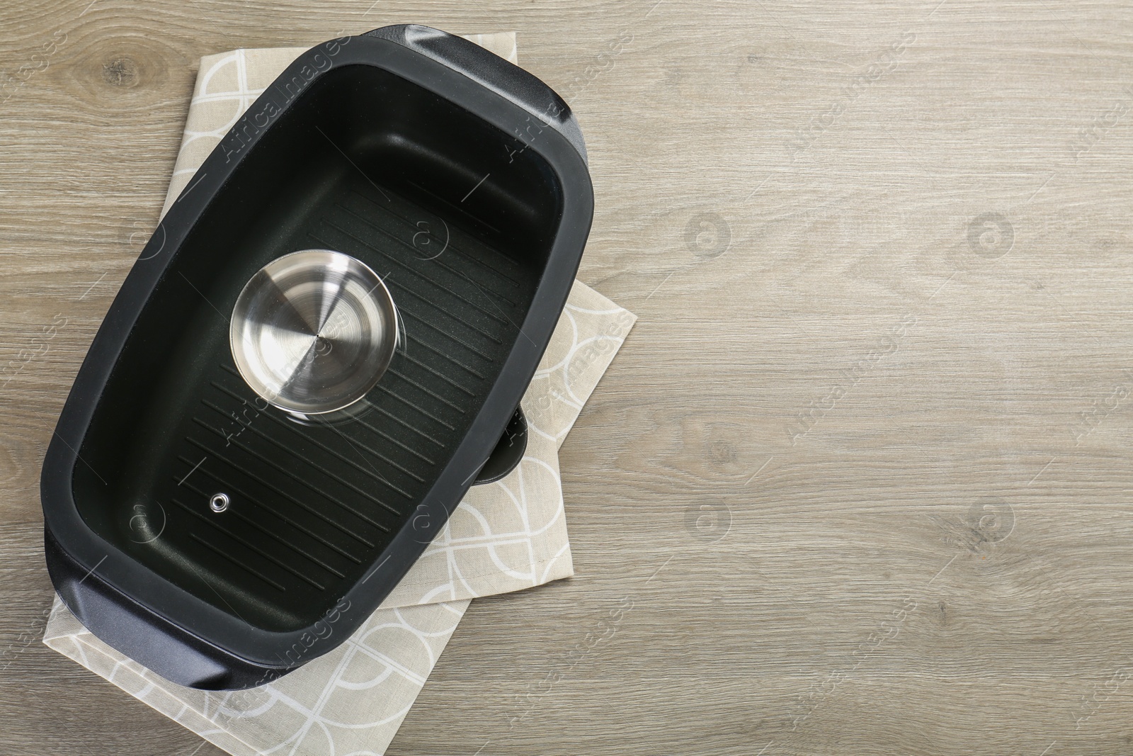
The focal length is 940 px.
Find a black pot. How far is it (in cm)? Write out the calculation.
Position in the image: (286, 480)
Edges: (132, 657), (503, 62)
Size in pixels = √((503 - 132)² + (657 - 62)²) = 701 px
True size ≈ 39.2 cm
Depth = focal length × true size / size in pixels = 940 × 39.2 / 701 = 52.6 cm
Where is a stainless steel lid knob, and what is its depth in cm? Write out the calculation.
Position in the image: (313, 331)
Edges: (241, 370), (388, 290)
Size in pixels = √((388 - 241)² + (370 - 290)²) = 167 px
True size ≈ 9.7 cm
Depth = focal length × true size / size in pixels = 940 × 9.7 / 167 = 54.6 cm
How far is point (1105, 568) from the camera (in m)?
0.644
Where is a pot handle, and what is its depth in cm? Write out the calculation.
Position in the image: (490, 74)
Edges: (383, 26), (585, 144)
Size in pixels = √((585 - 383)² + (144 - 26)²) = 234 px
True size ≈ 12.6 cm
Depth = focal length × true size / size in pixels = 940 × 12.6 / 234 = 50.6 cm
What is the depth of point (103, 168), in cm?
61.4
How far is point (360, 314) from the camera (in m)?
0.541
